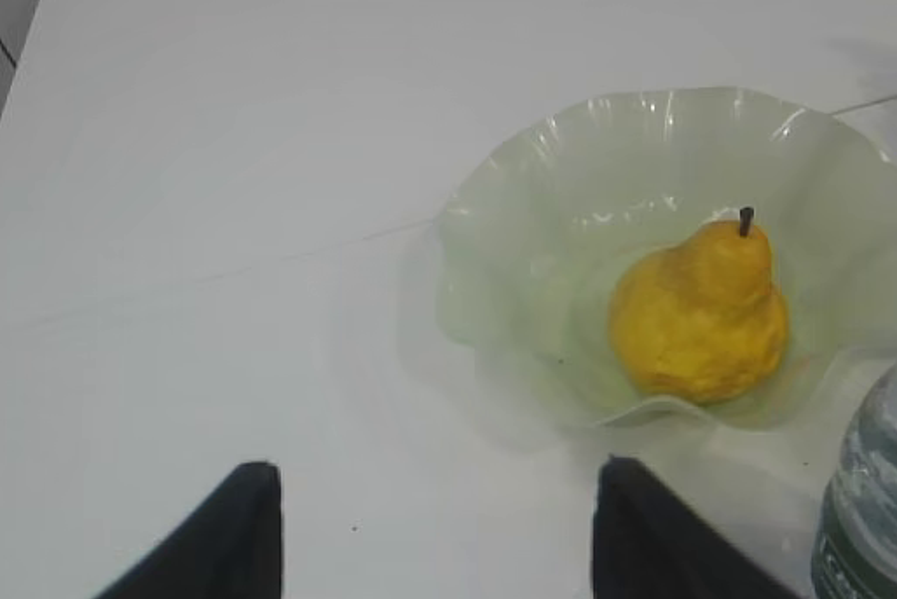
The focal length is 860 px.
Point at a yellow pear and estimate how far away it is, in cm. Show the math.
Location: (700, 309)
Opposite edges: (620, 360), (773, 284)
Span in pixels = √((773 - 620)² + (360 - 284)²) = 171 px
True span ≈ 6.8 cm
Distance from the camera = focal length × true span / span in pixels = 860 × 6.8 / 171 = 34.2 cm
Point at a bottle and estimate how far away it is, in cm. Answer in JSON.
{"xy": [894, 559], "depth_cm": 23.9}
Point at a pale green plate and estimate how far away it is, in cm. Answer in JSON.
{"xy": [615, 179], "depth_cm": 46.9}
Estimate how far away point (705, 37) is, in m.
0.578
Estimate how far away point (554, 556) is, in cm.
35.5
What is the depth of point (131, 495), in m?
0.421
